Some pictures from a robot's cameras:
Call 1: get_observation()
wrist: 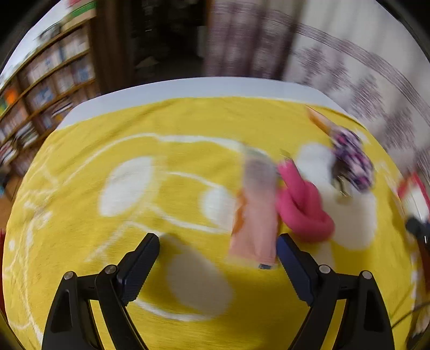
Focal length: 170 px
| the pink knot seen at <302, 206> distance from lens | 4.7in |
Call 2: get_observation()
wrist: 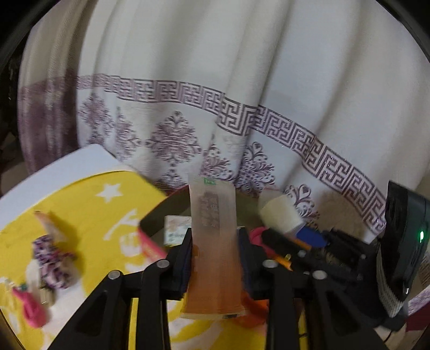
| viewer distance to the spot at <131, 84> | 9.9in |
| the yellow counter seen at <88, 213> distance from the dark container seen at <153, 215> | 6.0in |
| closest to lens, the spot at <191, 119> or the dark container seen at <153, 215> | the dark container seen at <153, 215> |
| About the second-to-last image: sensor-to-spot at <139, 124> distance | 8.0in |
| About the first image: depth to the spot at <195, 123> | 8.1in |
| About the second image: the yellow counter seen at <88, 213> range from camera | 9.5in |
